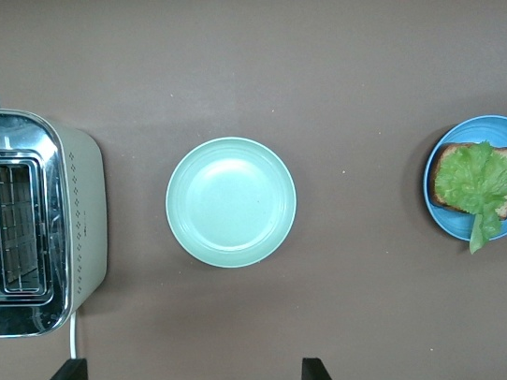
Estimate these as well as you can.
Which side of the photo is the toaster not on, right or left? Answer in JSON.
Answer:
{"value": "right"}
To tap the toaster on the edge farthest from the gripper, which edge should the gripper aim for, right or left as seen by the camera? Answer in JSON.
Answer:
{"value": "left"}
